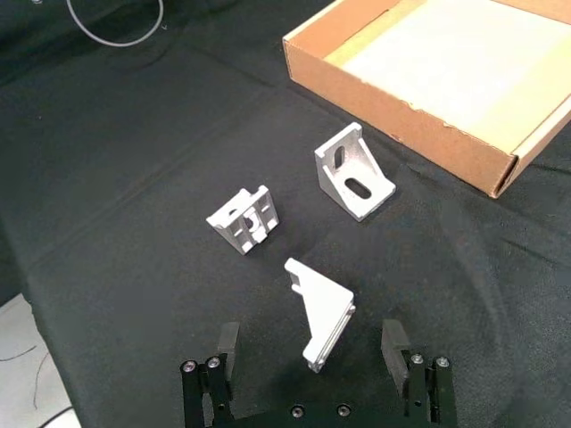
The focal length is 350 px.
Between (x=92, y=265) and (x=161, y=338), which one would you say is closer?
(x=161, y=338)

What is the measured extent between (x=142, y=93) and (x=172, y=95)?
3.5 cm

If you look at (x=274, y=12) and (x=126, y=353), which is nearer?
(x=126, y=353)

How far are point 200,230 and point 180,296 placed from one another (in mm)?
49

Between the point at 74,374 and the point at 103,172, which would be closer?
the point at 74,374

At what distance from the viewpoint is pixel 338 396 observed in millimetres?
185

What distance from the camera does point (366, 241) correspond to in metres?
0.23

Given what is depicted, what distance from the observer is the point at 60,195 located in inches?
11.48

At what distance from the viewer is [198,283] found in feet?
0.76

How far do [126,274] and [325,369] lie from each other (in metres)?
0.15

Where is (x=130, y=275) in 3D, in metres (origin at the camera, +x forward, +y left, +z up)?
(0.242, 0.107, -0.042)

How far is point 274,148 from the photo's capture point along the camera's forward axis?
280 millimetres

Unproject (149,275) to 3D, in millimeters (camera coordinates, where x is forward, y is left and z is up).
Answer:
(240, 92, -42)

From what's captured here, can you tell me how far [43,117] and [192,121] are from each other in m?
0.17

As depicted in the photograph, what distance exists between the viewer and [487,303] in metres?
0.20

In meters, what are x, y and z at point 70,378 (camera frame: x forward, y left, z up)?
(0.215, 0.133, -0.101)

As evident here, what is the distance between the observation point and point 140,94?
1.125 feet

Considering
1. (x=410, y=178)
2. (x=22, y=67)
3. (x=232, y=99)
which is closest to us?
(x=410, y=178)

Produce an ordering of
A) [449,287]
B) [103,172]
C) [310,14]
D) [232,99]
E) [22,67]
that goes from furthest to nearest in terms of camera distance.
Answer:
1. [22,67]
2. [310,14]
3. [232,99]
4. [103,172]
5. [449,287]

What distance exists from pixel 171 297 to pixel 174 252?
0.106 feet

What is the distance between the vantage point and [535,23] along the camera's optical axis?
30.7 cm

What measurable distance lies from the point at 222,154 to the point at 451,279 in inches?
7.48

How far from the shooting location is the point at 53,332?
23.2 centimetres
